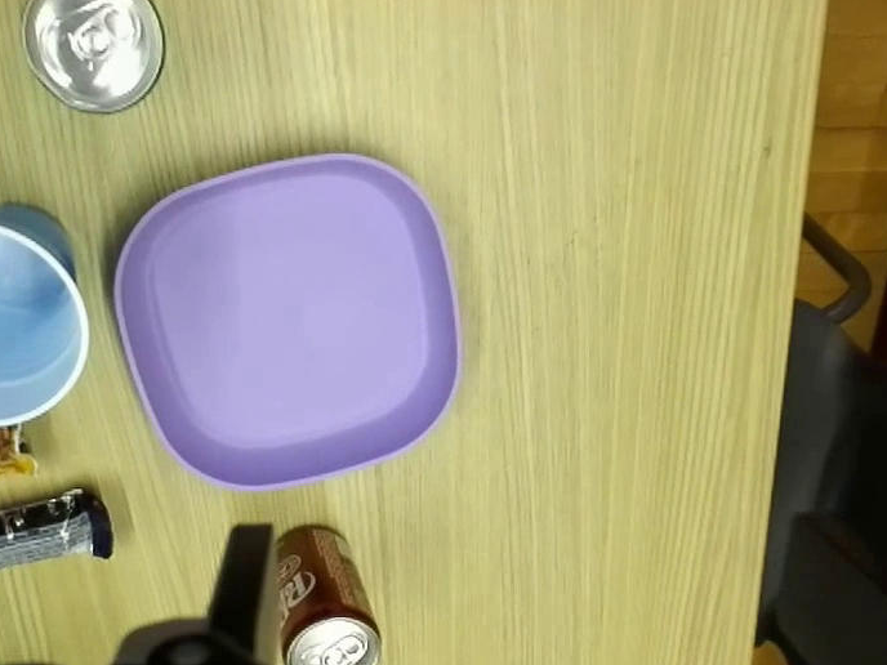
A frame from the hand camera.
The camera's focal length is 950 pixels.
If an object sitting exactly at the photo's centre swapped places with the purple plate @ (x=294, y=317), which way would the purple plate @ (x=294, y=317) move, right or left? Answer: right
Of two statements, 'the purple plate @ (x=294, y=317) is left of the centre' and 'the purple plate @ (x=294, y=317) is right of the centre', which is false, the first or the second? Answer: the second
